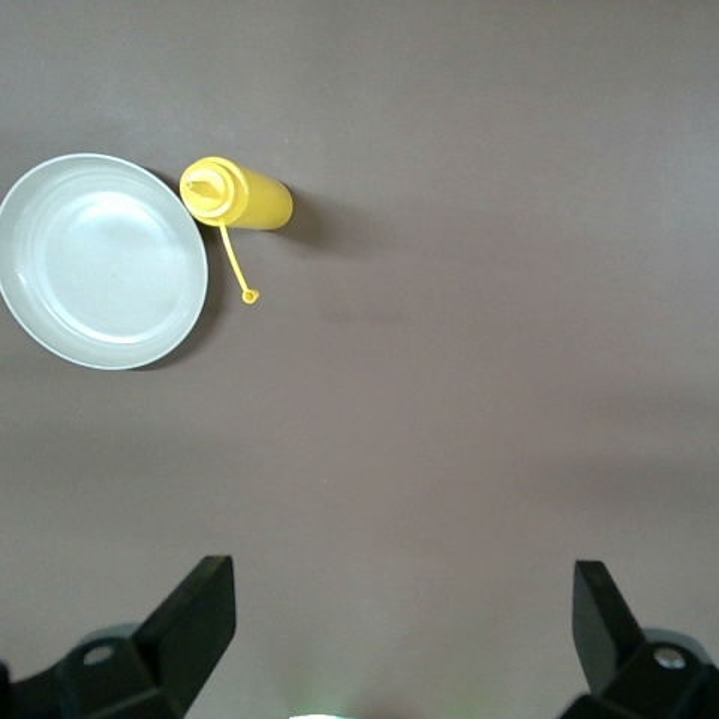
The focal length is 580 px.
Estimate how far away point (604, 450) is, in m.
0.597
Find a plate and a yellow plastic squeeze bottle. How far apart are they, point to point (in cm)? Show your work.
Plate: pixel (95, 246), depth ≈ 55.0 cm
Yellow plastic squeeze bottle: pixel (225, 195), depth ≈ 40.3 cm
Gap in the image plane ≈ 18.2 cm
Depth gap = 55.0 - 40.3 = 14.7 cm
Distance = √(gap in the image plane² + depth gap²) = √(18.2² + 14.7²) = 23.4 cm
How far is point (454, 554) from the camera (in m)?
0.621
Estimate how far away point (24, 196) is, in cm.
52.8
